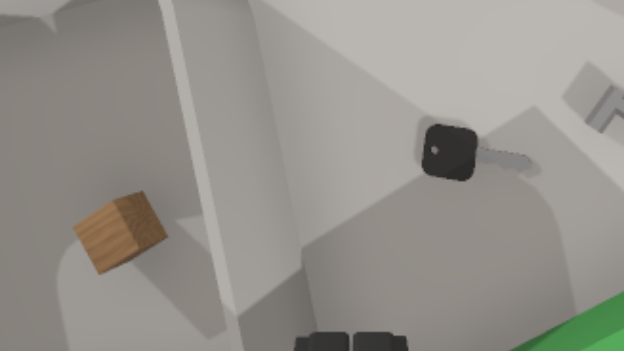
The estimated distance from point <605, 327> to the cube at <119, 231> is 24.0 cm.
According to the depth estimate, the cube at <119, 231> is 40.4 cm from the camera.
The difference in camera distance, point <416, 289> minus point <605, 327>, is 6.3 cm.
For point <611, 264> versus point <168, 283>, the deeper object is point <168, 283>.
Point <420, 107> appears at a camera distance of 37.3 cm.
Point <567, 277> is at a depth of 36.2 cm.
